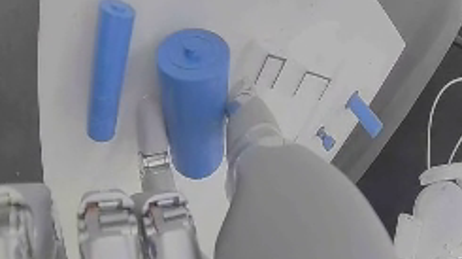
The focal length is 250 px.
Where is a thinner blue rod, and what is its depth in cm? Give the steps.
Pixel: (112, 67)
Edges: (102, 141), (117, 0)
Apparent size = sqrt((117 - 102)**2 + (141 - 0)**2) = 142 px
Physical size ~ 5.1 cm
Depth = focal length * physical size / apparent size = 250 * 5.1 / 142 = 9.0 cm
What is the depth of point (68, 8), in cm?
8.0
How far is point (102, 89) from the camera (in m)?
0.094
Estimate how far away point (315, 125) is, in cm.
25.9
